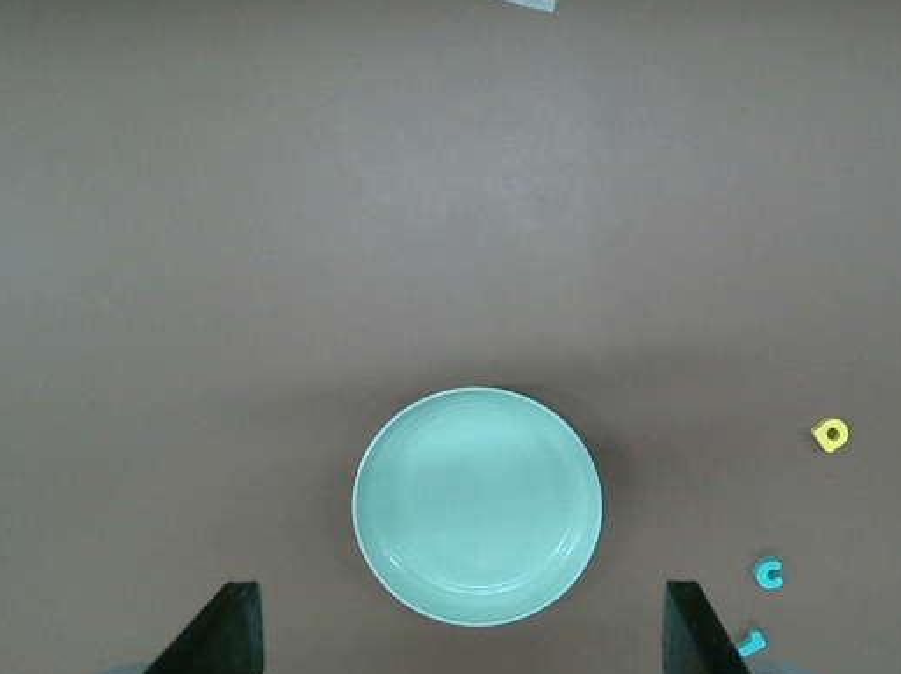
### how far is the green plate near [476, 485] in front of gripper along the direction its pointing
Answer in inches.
15.2

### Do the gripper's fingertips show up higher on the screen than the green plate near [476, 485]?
no

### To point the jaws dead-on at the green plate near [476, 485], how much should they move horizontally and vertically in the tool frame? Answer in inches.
left: 0.6 and down: 3.6

